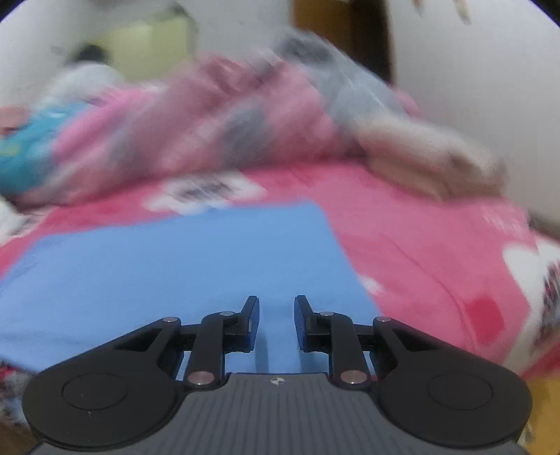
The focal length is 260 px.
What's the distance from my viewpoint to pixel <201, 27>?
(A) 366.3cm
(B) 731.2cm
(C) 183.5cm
(C) 183.5cm

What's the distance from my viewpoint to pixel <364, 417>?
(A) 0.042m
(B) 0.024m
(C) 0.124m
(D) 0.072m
(A) 0.042m

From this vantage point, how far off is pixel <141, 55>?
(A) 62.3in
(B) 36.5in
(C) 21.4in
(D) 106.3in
(A) 62.3in

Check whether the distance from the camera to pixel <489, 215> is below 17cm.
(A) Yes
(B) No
(B) No

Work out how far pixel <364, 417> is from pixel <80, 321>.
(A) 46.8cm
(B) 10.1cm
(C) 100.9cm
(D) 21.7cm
(D) 21.7cm

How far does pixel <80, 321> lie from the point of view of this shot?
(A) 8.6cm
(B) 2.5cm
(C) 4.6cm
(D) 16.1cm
(D) 16.1cm

